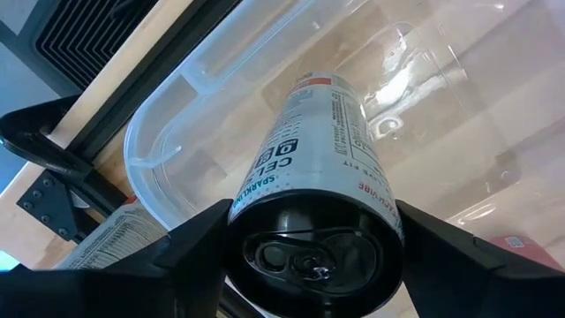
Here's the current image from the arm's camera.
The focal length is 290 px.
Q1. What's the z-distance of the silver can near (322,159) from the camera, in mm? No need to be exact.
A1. 89

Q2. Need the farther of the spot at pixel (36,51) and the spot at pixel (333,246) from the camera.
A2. spot at pixel (36,51)

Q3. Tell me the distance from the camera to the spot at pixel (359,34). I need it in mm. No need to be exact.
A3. 216

